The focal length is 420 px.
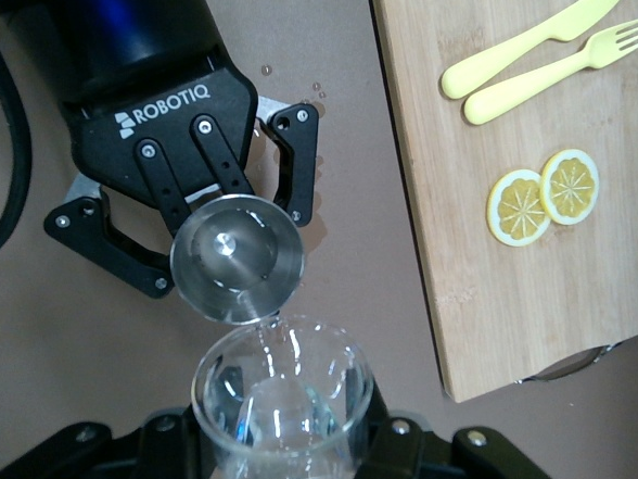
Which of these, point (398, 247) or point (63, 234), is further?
point (398, 247)

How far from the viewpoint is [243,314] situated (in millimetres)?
149

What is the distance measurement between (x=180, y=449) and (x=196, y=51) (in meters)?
0.13

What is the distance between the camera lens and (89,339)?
11.37 inches

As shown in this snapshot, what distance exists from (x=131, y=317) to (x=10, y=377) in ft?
0.28

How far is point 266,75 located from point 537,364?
1.038 ft

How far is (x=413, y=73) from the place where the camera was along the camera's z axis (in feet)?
0.93

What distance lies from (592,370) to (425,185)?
0.26 metres

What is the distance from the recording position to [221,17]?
0.27 m

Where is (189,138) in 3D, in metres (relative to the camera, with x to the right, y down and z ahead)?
(-0.052, -0.041, 0.169)

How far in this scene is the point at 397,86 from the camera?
0.28 metres

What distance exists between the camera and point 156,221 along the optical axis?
0.28 metres

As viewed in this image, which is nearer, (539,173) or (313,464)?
(313,464)

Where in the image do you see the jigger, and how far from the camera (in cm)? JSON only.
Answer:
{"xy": [237, 259], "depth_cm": 14.7}

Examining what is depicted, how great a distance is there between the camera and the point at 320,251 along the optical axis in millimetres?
312

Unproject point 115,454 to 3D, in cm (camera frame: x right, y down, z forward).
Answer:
(-5.2, 5.5, 10.8)

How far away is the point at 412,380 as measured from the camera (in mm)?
348

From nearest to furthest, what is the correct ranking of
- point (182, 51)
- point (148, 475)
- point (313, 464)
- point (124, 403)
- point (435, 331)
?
1. point (148, 475)
2. point (313, 464)
3. point (182, 51)
4. point (124, 403)
5. point (435, 331)
